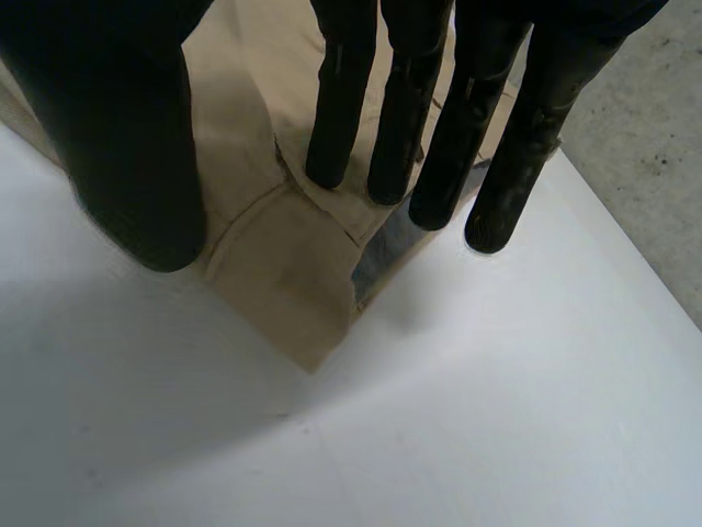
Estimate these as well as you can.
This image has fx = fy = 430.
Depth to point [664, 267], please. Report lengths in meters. Approx. 0.509m.
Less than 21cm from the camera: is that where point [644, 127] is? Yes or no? No.
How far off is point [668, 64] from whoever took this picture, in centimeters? Approx. 49.1cm.
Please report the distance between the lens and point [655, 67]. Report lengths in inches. Approx. 19.6in.
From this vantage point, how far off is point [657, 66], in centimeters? Approx. 49.7cm.
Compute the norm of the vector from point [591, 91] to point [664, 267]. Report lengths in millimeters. Approx. 235mm.
